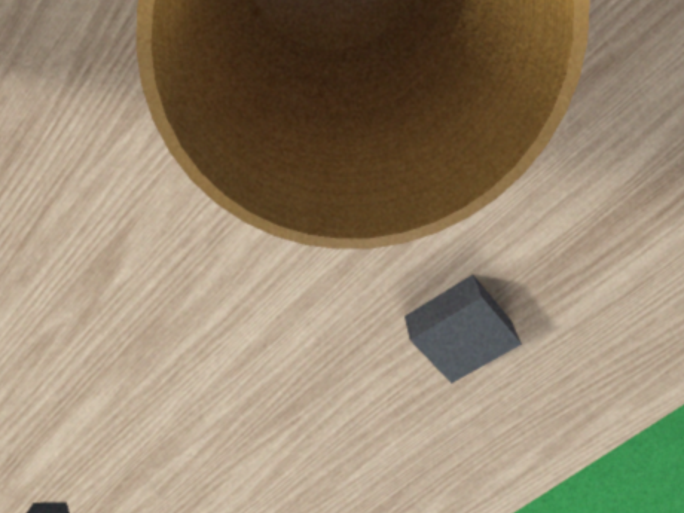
**Question:** Distance of the block seen at (461, 329) from camera < 60 cm?
**Answer:** yep

**Question:** If I'm looking through this camera, how far away is the cup seen at (360, 52)? [centimetres] Number only.
**Answer:** 23.8

**Question:** Find the real distance, not the image one, between the block seen at (461, 329) and the cup seen at (360, 52). [centimetres] Number only.
**Answer:** 12.6

**Question:** Can you tell how far pixel (567, 52) is from the camera? [centimetres] Number only.
**Answer:** 14.5

**Question:** Is pixel (382, 501) less than 56 cm from the camera?
**Answer:** yep

